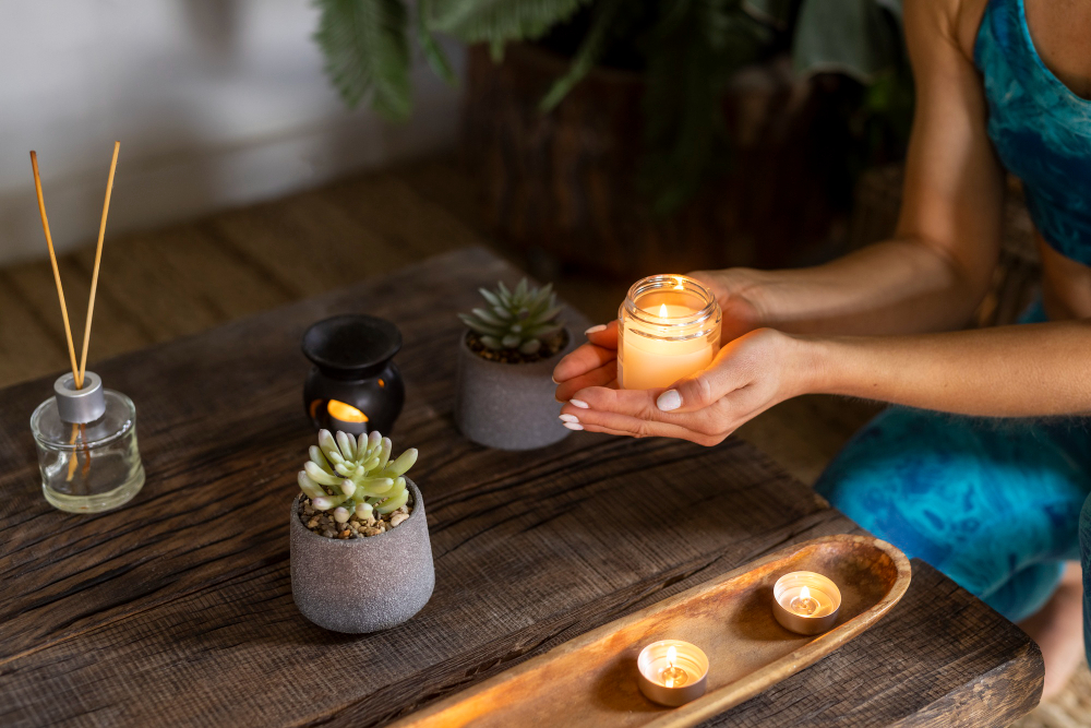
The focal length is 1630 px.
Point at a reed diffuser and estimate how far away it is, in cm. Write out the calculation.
Location: (86, 407)
Edge pixels: (31, 152), (93, 512)
Apparent size = sqrt((93 - 31)^2 + (512 - 152)^2) = 365 px
Real size ≈ 24.1 cm
Distance from the camera = focal length * real size / apparent size = 1630 * 24.1 / 365 = 107.6 cm
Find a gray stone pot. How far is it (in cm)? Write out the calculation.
Location: (362, 573)
Edge pixels: (291, 586), (431, 561)
Apparent size = sqrt((431 - 291)^2 + (586 - 561)^2) = 142 px
Real size ≈ 8.5 cm
Distance from the camera = focal length * real size / apparent size = 1630 * 8.5 / 142 = 97.6 cm
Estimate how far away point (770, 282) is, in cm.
117.1
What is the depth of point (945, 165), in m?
1.238
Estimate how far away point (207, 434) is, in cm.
114.9
